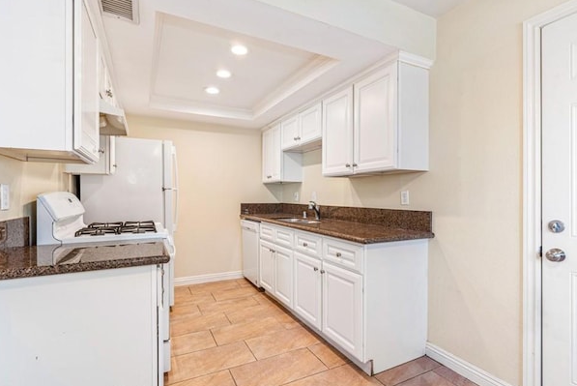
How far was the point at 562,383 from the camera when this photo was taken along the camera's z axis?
1.50 m

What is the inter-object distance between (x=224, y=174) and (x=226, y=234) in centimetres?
84

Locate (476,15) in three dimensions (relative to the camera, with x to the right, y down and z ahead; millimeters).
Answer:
(1205, -1137, 1916)

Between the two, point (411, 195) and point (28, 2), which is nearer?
point (28, 2)

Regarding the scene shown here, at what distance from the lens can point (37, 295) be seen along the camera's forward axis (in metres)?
1.11

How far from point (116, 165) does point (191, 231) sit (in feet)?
4.70

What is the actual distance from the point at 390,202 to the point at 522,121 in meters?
1.05

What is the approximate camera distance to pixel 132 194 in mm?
2732

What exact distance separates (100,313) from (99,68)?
1358mm

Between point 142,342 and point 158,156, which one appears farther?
point 158,156

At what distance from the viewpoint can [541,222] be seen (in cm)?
158

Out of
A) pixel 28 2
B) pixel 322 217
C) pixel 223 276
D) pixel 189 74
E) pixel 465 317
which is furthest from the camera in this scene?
pixel 223 276

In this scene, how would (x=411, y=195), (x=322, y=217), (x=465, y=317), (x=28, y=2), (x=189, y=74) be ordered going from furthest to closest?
(x=322, y=217) → (x=189, y=74) → (x=411, y=195) → (x=465, y=317) → (x=28, y=2)

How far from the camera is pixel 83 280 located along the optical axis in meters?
1.17

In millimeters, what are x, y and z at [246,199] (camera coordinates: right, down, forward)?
(-604, 100, 4211)

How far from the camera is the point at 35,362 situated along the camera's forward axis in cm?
111

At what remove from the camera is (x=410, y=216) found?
2.29 metres

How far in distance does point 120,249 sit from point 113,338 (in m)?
0.40

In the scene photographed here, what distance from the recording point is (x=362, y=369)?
1.96 m

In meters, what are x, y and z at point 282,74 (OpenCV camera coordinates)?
(-0.06, -1.12, 2.80)

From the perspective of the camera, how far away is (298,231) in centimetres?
262

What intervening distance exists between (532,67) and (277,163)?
2628mm
